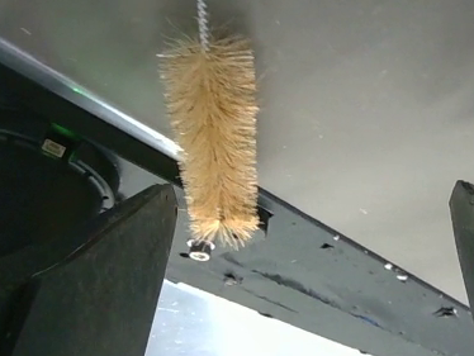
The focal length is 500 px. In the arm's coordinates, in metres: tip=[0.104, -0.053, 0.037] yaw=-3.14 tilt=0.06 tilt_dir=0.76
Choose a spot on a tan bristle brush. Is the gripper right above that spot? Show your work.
Tan bristle brush: pixel (208, 71)
Where the gripper would land: (314, 113)
Offset right in the picture ~ -0.027 m
Offset up in the picture ~ 0.035 m
Picture right, in the arm's axes = (cos(yaw), sin(yaw)) = (cos(-3.14), sin(-3.14)) = (-1.000, -0.002)
Picture up, in the arm's axes = (-sin(yaw), cos(yaw)) = (0.002, -1.000)
Move = offset right * picture right + offset up * picture up = -0.027 * (-1.000, -0.002) + 0.035 * (0.002, -1.000) = (0.027, -0.035) m
Target = tip + move = (0.104, -0.053) + (0.027, -0.035) = (0.131, -0.088) m
Distance to move = sqrt(0.027**2 + (-0.035)**2) = 0.044 m
Lined up (within 0.02 m)? 0.044 >= 0.02, so no
